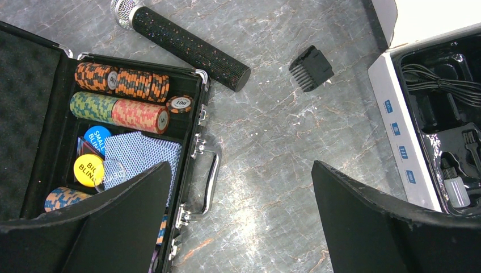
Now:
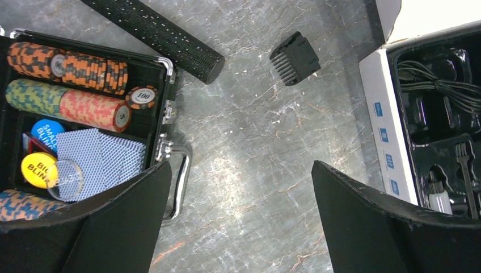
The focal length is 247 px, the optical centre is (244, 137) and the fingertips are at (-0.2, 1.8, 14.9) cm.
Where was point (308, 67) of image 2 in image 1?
[323, 75]
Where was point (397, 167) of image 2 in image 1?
[411, 157]
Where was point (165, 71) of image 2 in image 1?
[201, 80]
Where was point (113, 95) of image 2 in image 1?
[156, 103]
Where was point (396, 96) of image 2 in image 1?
[404, 93]
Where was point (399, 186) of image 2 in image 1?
[414, 174]
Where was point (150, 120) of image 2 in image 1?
[186, 124]
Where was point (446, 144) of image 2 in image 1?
[453, 132]
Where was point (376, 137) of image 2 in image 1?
[389, 133]
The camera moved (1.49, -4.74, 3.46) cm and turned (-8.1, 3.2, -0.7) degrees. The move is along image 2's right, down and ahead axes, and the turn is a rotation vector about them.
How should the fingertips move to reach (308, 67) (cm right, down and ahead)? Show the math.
In image 1: (323, 75)
Lens distortion: small
With the camera's turn undone = (323, 75) rotated by (8.1, -3.2, 0.7) degrees = (312, 39)
Disparity in y = 39 - 67 = -28 px
Pixels from centre = 39 - 137 = -98 px
Depth = (focal length · move down - pixels from centre · move ahead) / disparity = (247 · (-4.74) - (-98) · 3.46) / (-28) = (-1170.78 - (-339.08)) / (-28) = -831.7 / (-28) = 29.7 cm
Right of the camera = (x - centre x) · depth / focal length = (308 - 244) · 29.7 / 247 = 7.7 cm
Down from the camera = (y - centre y) · depth / focal length = (67 - 137) · 29.7 / 247 = -8.4 cm
Offset = (right, down, depth) - fingertips = (7.7, -8.4, 29.7) - (-0.2, 1.8, 14.9) = (7.9, -10.2, 14.8) cm
Between the fingers? no
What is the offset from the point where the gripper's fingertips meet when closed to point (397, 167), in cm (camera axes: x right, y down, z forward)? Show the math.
In image 1: (411, 157)
Lens distortion: small
With the camera's turn undone = (411, 157) rotated by (8.1, -3.2, 0.7) degrees = (391, 124)
Disparity in y = 124 - 167 = -43 px
Pixels from centre = 124 - 137 = -13 px
Depth = (focal length · move down - pixels from centre · move ahead) / disparity = (247 · (-4.74) - (-13) · 3.46) / (-43) = (-1170.78 - (-44.98)) / (-43) = -1125.8 / (-43) = 26.2 cm
Right of the camera ≈ 16.4 cm
Down from the camera ≈ 3.2 cm
Offset = (right, down, depth) - fingertips = (16.4, 3.2, 26.2) - (-0.2, 1.8, 14.9) = (16.6, 1.4, 11.3) cm
Between the fingers? no
